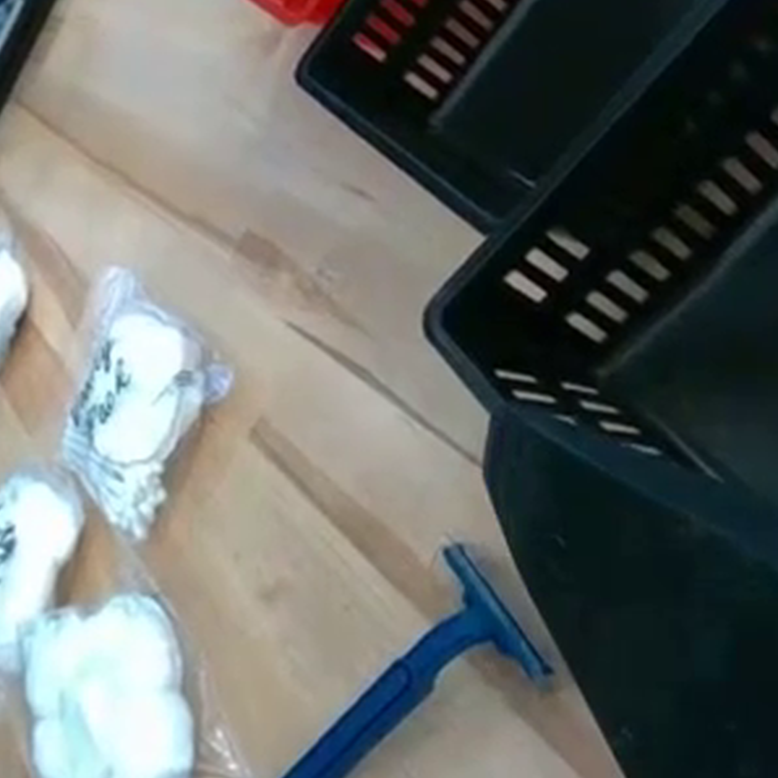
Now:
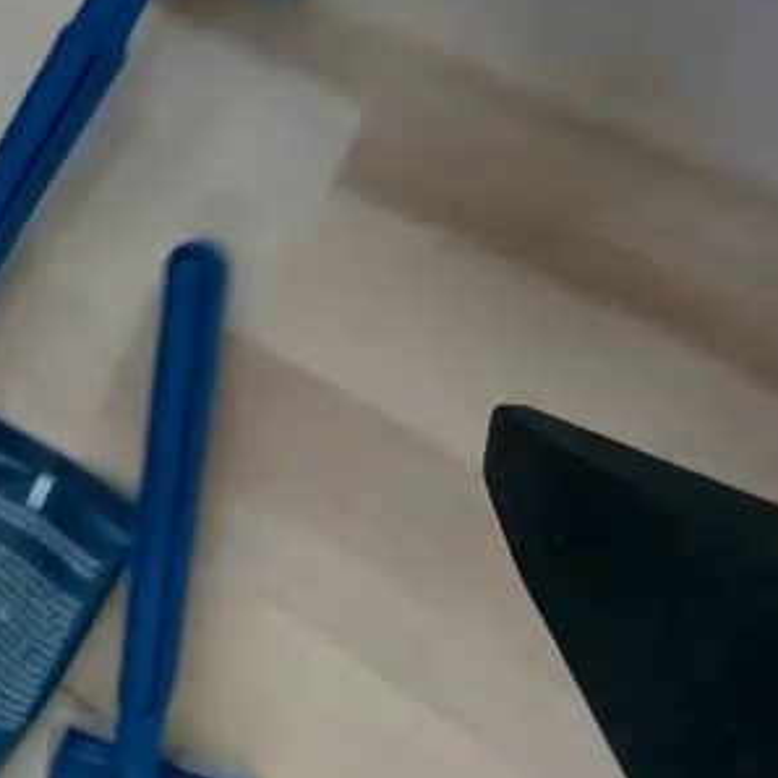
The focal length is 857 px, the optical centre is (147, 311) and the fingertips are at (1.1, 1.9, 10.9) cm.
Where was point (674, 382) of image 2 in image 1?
out of view
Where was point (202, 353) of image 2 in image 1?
out of view
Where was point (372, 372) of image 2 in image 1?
out of view
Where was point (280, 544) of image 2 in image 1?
out of view
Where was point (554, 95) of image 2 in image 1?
out of view
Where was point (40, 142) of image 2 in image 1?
[368, 720]
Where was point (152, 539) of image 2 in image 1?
out of view
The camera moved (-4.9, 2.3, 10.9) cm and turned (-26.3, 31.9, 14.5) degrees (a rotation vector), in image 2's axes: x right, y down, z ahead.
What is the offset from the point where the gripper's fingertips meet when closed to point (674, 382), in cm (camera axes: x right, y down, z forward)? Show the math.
Match in image 1: out of view, so can't triangulate
Estimated depth: about 12.6 cm
Right of the camera = (x - centre x) * depth / focal length = (674 - 147) * 12.6 / 857 = 7.7 cm
Down from the camera = (y - centre y) * depth / focal length = (382 - 311) * 12.6 / 857 = 1.0 cm
Offset = (right, down, depth) - fingertips = (7.7, 1.0, 12.6) - (1.1, 1.9, 10.9) = (6.6, -0.9, 1.7) cm
Is that point where the fingertips would close? no
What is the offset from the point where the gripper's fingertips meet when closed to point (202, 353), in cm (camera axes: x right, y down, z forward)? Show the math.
Match in image 1: out of view, so can't triangulate
Estimated depth: about 14.5 cm
Right of the camera = (x - centre x) * depth / focal length = (202 - 147) * 14.5 / 857 = 0.9 cm
Down from the camera = (y - centre y) * depth / focal length = (353 - 311) * 14.5 / 857 = 0.7 cm
Offset = (right, down, depth) - fingertips = (0.9, 0.7, 14.5) - (1.1, 1.9, 10.9) = (-0.2, -1.2, 3.6) cm
Is that point where the fingertips would close? no
